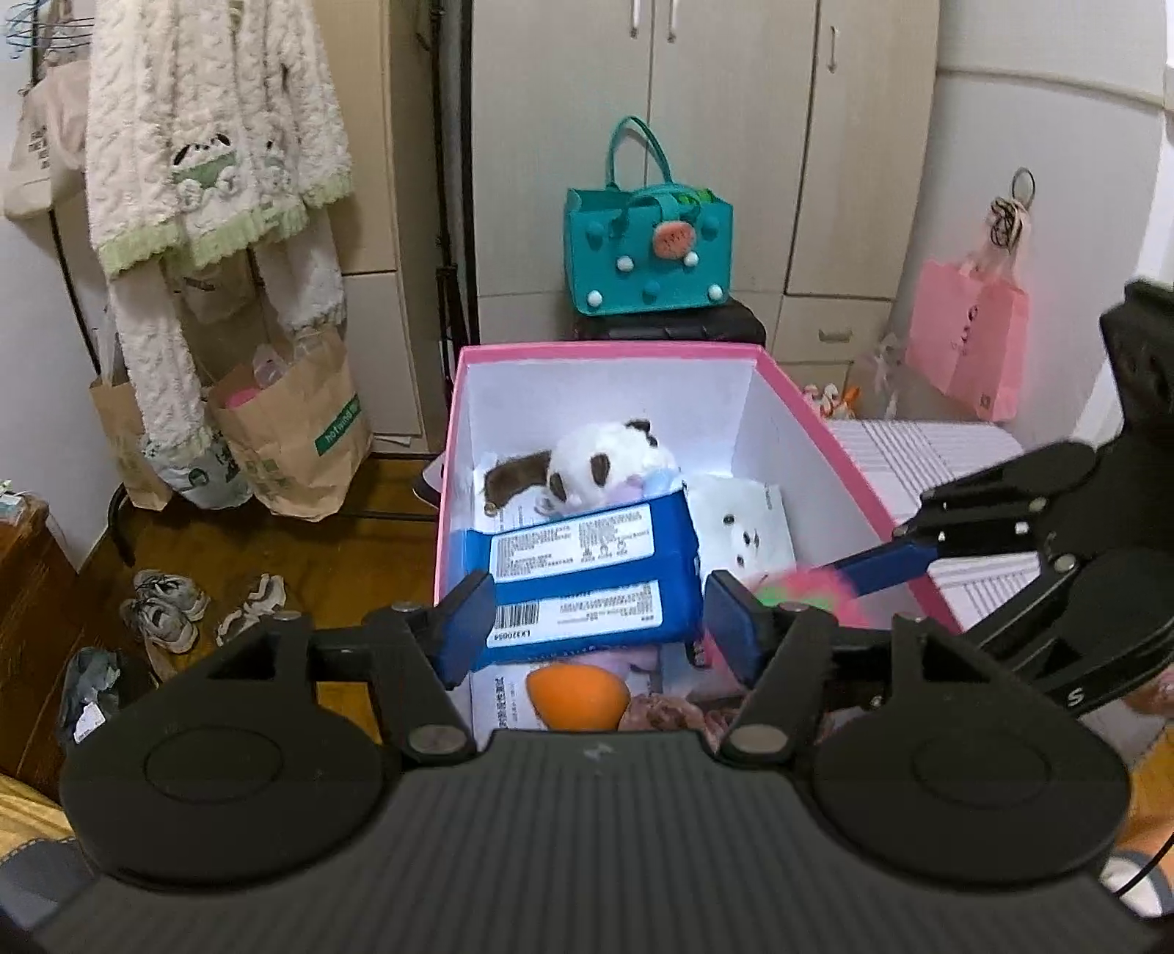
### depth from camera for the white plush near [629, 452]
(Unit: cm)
32.8 cm

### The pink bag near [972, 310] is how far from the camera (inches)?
34.9 in

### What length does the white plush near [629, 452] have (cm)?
7.2 cm

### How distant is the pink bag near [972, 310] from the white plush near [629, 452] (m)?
0.975 m

